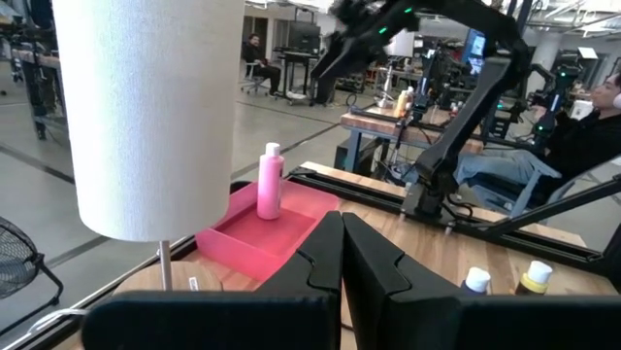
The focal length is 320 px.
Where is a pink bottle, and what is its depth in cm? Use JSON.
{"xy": [270, 160], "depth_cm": 64.0}
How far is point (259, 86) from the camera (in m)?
5.77
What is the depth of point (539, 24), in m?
4.04
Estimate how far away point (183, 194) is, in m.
0.30
